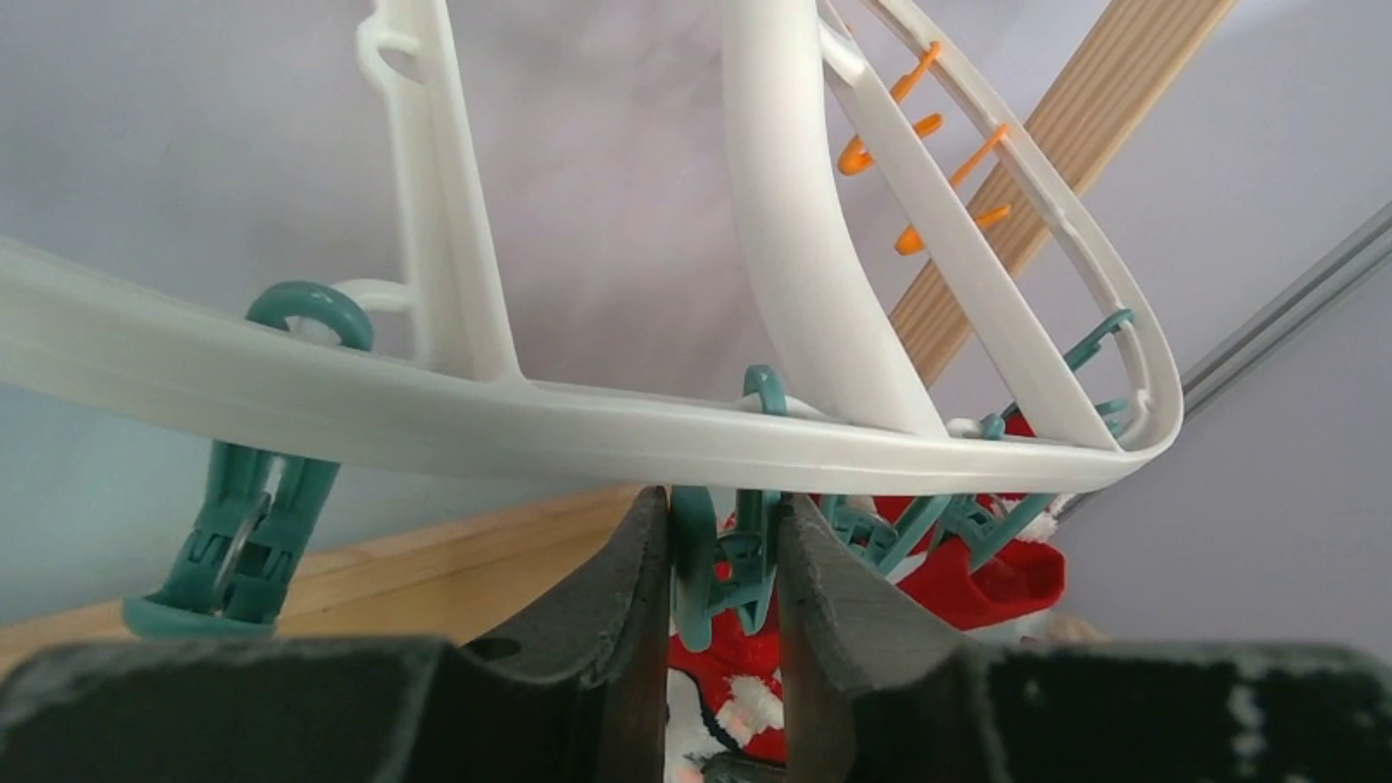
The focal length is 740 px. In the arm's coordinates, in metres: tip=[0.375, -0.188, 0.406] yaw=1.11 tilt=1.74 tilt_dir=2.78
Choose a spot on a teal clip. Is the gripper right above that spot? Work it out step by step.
Teal clip: at (235, 528)
Going straight down, the gripper lands at: (728, 506)
Gap right in the picture ~ -0.073 m
Gap up in the picture ~ -0.040 m
Picture right, in the arm's axes = (cos(yaw), sin(yaw)) = (cos(1.11), sin(1.11)) = (0.445, 0.896)
Picture up, in the arm's axes = (-sin(yaw), cos(yaw)) = (-0.896, 0.445)
Move = gap right * picture right + gap up * picture up = -0.073 * (0.445, 0.896) + (-0.040) * (-0.896, 0.445) = (0.003, -0.083) m
Goal = tip + move = (0.375, -0.188) + (0.003, -0.083) = (0.378, -0.271) m
Distance to move = sqrt(0.003**2 + (-0.083)**2) = 0.083 m
Lined up (within 0.02 m)? 0.083 >= 0.02, so no
